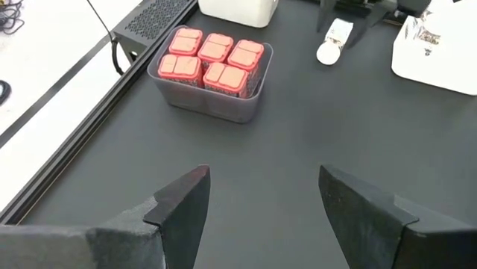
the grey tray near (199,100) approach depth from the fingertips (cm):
32
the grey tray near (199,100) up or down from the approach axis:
down
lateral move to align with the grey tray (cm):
8 to the left
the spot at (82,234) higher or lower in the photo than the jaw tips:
lower
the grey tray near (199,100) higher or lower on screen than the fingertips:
higher
